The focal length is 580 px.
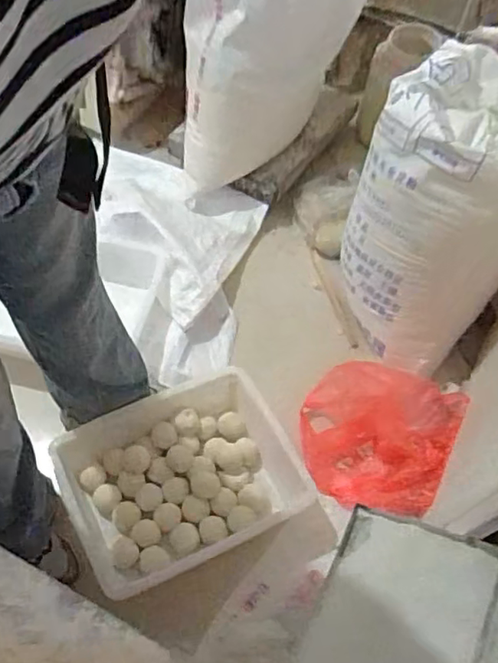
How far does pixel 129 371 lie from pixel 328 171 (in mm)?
785

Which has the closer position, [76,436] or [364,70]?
[76,436]

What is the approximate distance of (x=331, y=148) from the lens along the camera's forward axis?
1593 millimetres

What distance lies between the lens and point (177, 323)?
1.281m

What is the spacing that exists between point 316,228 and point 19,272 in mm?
903

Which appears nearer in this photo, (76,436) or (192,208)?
(76,436)

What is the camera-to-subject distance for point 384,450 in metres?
1.191

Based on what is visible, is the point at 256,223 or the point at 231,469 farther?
the point at 256,223

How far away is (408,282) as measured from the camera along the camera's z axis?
1.153 metres

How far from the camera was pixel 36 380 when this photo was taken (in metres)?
1.152

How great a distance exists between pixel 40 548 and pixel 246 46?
1047 millimetres

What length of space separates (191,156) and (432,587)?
41.97 inches

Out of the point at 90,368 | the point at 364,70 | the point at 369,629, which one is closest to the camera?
the point at 369,629

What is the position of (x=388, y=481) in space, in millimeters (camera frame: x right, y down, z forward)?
(272, 302, 1147)

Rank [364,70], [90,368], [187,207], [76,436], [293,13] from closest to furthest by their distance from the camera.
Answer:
[90,368], [76,436], [293,13], [187,207], [364,70]

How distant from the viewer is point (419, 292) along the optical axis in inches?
45.22

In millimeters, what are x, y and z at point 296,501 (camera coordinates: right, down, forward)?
(87, 329, 1089)

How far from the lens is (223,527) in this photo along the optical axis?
3.493 feet

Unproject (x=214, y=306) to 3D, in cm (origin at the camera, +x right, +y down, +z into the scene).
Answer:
(-8.3, -4.8, 132.9)

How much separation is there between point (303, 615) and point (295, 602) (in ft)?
0.085

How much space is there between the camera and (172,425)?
114.5 centimetres

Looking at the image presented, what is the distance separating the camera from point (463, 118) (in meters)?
1.091

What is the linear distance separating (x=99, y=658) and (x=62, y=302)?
0.455 m
